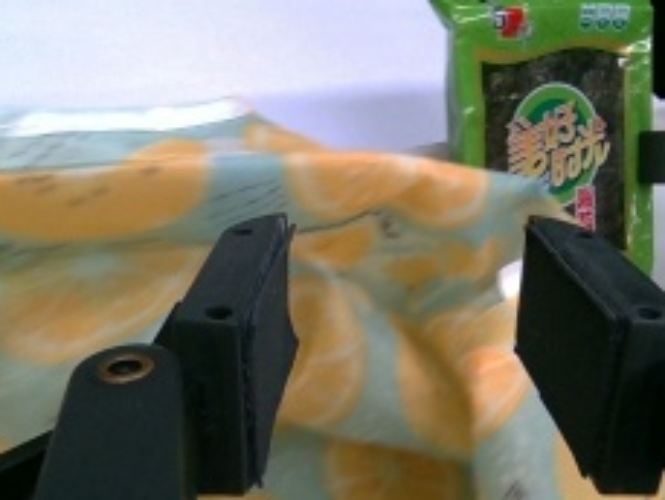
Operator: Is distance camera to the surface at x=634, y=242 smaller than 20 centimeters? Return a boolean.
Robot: false
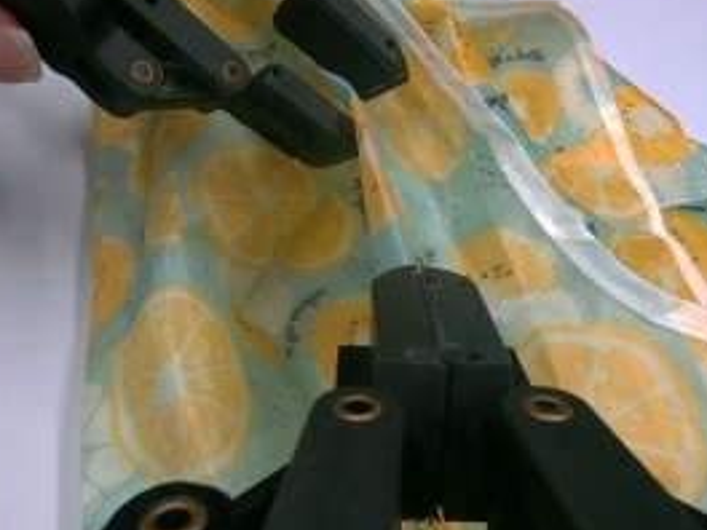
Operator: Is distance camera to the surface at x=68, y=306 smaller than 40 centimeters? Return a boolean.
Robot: true
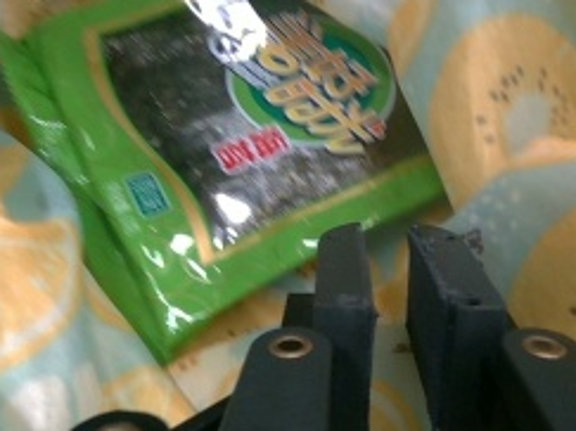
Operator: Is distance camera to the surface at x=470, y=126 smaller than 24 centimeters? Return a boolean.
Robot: true
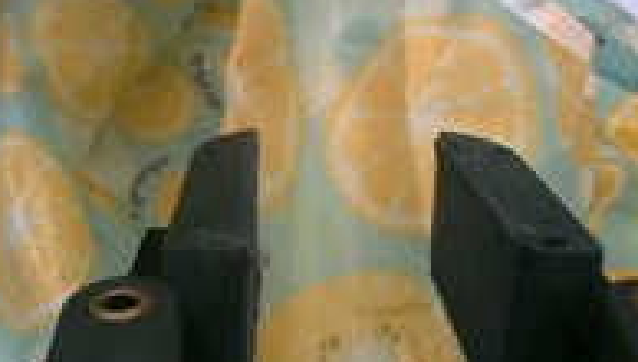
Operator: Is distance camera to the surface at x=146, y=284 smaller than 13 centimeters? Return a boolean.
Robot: true
